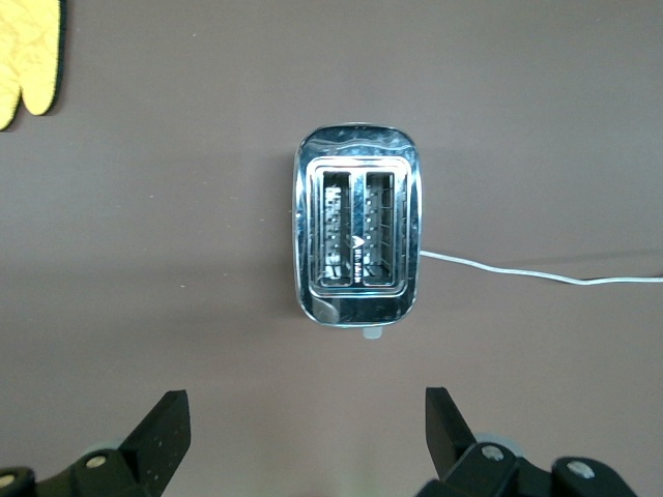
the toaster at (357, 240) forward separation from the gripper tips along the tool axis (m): 0.330
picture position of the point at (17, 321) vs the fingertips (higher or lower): higher
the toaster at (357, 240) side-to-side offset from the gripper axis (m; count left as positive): -0.043
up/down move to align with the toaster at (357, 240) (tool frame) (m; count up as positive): +0.033
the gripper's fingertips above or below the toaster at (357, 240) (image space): below
